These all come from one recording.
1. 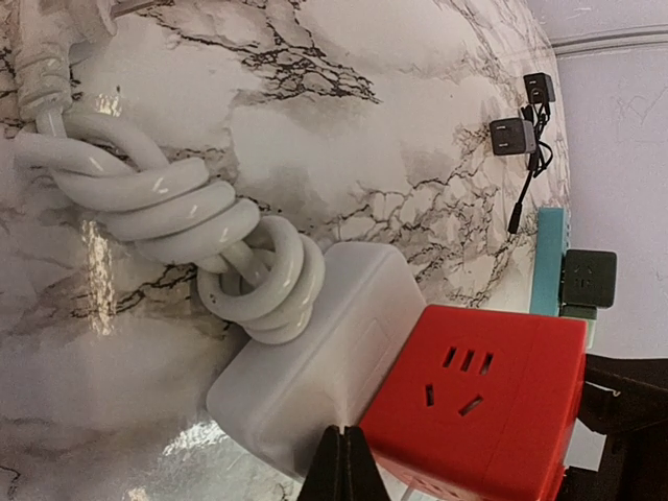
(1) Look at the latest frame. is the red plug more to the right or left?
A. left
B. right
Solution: B
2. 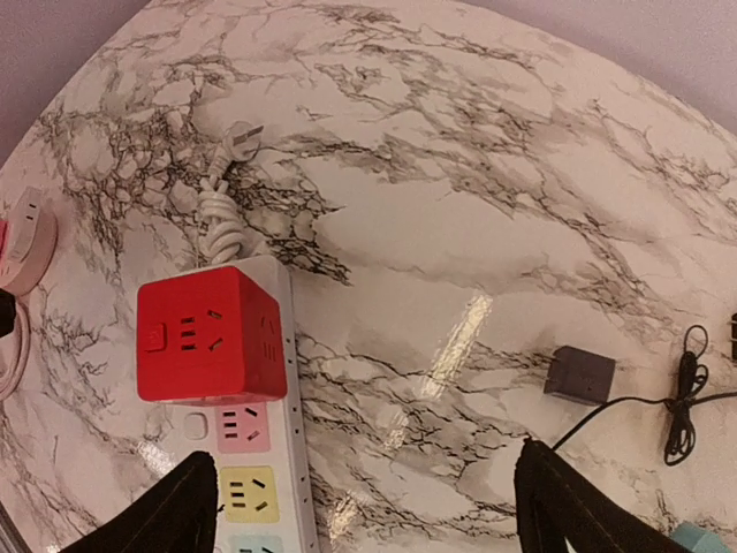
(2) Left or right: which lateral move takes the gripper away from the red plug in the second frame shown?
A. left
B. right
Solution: B
